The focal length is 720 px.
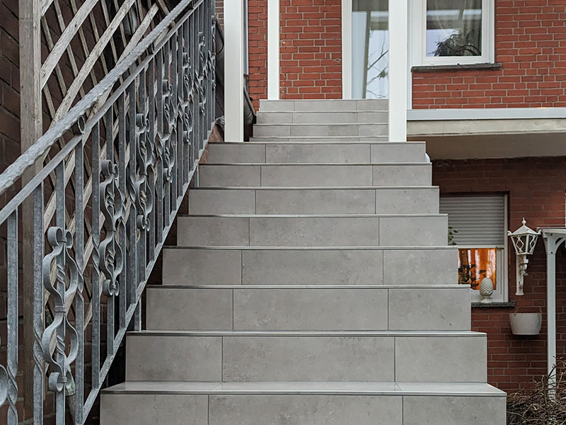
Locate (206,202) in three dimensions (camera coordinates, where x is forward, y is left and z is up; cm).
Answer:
(367, 39, 5)

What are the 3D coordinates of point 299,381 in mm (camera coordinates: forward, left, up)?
(2632, -61, -620)

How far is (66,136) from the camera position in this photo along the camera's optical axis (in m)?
2.44

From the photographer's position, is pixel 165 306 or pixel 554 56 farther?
pixel 554 56

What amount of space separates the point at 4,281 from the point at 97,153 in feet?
1.46

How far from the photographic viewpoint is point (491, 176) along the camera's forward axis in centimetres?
703

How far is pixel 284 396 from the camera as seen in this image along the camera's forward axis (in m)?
2.40

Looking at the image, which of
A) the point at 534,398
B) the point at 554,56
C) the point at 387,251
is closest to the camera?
the point at 387,251

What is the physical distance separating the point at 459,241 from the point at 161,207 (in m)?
4.88

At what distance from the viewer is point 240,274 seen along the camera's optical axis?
3.14 meters

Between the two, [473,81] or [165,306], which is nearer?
[165,306]

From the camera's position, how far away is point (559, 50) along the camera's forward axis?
21.9 feet

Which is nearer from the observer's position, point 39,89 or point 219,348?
point 39,89

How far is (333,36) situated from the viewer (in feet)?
23.5

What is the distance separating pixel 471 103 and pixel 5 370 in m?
5.89

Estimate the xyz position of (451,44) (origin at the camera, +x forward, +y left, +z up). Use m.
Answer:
(6.99, -1.64, 1.63)

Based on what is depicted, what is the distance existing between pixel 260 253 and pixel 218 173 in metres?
0.94

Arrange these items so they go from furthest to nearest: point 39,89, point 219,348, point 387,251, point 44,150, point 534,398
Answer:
point 534,398 → point 387,251 → point 219,348 → point 39,89 → point 44,150

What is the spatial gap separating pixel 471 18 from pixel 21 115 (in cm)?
595

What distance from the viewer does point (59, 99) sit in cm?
230

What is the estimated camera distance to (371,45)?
733 centimetres

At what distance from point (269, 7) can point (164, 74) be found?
2.53 meters

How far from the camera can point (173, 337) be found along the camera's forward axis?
266cm
